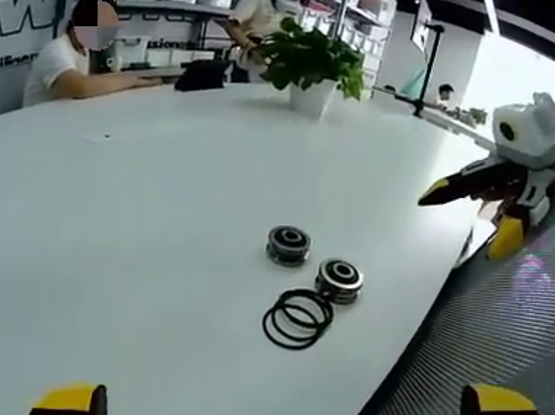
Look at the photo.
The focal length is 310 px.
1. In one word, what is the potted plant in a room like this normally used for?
Decoration
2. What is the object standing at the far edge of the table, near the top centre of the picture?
It is a leafy green plant in a white pot.
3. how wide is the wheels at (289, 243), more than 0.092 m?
no
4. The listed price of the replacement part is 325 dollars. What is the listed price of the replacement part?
325 dollars
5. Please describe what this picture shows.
The picture shows a white table holding two round metal parts, some thin black rings and a potted plant, with a robotic gripper at the right and people in the background.
